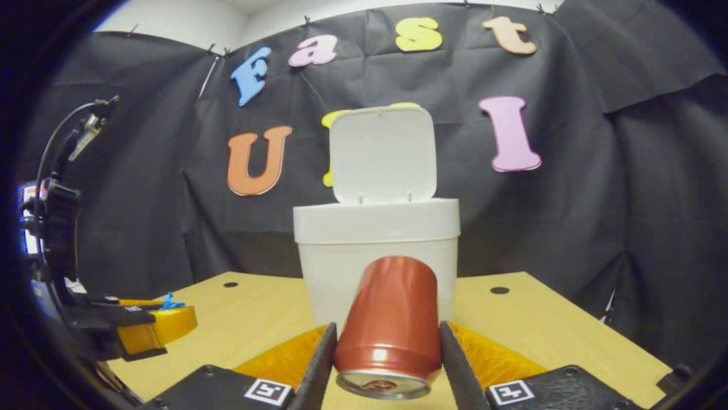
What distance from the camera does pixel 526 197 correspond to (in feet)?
2.16

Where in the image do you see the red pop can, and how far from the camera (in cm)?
(389, 320), 11.8 cm

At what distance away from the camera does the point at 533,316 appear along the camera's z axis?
0.39m

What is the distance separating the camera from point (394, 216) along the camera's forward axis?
254 mm

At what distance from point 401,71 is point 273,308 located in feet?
3.16

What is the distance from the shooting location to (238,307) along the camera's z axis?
57.1 centimetres

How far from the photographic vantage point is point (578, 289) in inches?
22.82

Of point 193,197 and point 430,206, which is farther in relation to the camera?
point 193,197

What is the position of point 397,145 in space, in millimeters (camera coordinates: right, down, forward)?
(59, -122, 439)

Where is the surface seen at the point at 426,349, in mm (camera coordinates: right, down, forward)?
(28, 79, 102)

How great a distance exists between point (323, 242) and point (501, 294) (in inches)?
20.14

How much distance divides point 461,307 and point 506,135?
1.931 ft

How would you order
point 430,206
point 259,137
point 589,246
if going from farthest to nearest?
1. point 259,137
2. point 589,246
3. point 430,206

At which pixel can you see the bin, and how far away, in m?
[378,241], 0.258 m

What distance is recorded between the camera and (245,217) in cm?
90.1

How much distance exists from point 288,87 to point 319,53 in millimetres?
228

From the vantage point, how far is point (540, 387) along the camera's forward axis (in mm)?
46

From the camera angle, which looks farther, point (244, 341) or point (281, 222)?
point (281, 222)

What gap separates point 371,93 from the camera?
2.696 ft
